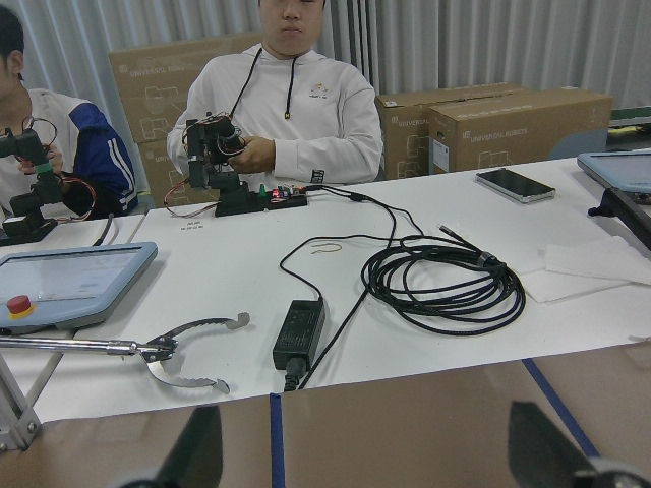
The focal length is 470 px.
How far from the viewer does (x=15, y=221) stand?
0.964 m

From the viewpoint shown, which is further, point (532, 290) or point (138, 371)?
point (532, 290)

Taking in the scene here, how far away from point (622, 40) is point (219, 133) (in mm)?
3213

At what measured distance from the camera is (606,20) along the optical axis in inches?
120.00

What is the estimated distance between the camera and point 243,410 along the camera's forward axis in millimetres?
423

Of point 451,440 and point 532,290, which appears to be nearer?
point 451,440

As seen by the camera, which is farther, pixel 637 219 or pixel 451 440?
pixel 637 219

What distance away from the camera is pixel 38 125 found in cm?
120.7

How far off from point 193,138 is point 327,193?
30.5cm

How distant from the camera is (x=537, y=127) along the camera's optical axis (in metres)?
2.492

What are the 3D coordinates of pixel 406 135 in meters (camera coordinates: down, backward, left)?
(-0.658, -2.870, -0.477)

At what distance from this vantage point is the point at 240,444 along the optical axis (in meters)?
0.391

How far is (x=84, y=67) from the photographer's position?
2847 millimetres

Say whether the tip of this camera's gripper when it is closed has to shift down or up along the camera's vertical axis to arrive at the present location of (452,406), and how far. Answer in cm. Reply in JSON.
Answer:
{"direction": "down", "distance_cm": 8.1}

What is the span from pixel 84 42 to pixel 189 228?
245.9 centimetres

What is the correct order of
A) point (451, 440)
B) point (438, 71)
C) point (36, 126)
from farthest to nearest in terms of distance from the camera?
1. point (438, 71)
2. point (36, 126)
3. point (451, 440)

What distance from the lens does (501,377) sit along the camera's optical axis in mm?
427

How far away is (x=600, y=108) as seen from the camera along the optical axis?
2.510 m

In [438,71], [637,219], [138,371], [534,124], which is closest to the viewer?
[138,371]

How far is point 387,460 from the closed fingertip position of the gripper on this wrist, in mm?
236

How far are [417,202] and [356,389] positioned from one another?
0.592 meters

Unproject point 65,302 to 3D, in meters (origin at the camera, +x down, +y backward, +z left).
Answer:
(0.086, -0.694, 0.385)

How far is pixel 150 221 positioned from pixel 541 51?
9.916ft

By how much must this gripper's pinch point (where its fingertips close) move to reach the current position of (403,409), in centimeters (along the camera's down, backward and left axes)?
(8.5, -24.8, -5.4)

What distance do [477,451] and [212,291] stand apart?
1.595 ft

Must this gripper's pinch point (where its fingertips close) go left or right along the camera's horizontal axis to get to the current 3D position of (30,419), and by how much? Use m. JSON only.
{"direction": "left", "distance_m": 0.270}

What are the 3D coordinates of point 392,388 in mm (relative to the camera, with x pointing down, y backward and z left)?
(131, -428, -58)
